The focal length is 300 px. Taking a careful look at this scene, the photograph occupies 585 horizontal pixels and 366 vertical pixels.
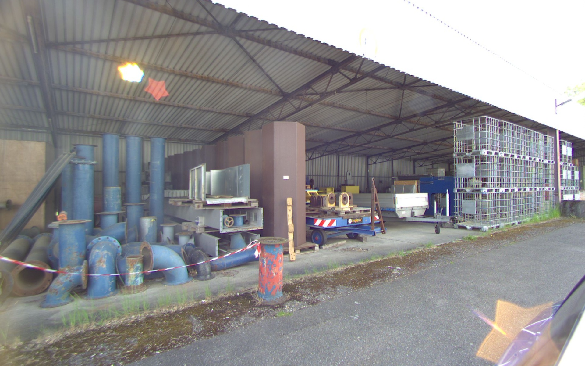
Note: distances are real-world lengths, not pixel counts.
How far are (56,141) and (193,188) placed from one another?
1141cm

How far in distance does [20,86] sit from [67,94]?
1258 millimetres

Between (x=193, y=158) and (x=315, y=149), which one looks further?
(x=315, y=149)

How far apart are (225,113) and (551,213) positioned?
1453 centimetres

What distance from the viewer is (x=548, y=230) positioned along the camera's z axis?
30.8 ft

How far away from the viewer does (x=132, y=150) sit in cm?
676

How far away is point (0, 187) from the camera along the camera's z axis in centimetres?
859

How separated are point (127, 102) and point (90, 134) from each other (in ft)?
16.3

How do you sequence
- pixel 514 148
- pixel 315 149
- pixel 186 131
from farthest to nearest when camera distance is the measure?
pixel 315 149, pixel 186 131, pixel 514 148

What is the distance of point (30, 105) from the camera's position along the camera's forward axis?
11634mm

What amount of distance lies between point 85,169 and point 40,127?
39.2 feet

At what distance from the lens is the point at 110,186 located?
20.1 feet

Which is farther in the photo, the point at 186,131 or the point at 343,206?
the point at 186,131

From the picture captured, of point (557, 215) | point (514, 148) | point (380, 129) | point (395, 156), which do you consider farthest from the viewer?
point (395, 156)

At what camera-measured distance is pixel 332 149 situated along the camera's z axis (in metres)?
24.3

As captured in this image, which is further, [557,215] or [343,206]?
[557,215]

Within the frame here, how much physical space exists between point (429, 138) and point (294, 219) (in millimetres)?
20197

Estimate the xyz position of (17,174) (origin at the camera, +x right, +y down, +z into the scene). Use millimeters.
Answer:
(-7883, -158, 8804)

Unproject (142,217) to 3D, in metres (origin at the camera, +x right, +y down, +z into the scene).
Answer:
(-3.04, 0.75, 6.28)

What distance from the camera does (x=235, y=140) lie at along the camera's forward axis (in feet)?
26.0

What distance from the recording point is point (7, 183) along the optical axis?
868 cm

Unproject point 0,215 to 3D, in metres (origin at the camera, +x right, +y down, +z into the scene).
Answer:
(-8.18, 0.98, 8.57)

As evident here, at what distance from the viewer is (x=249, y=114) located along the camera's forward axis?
14.2 metres
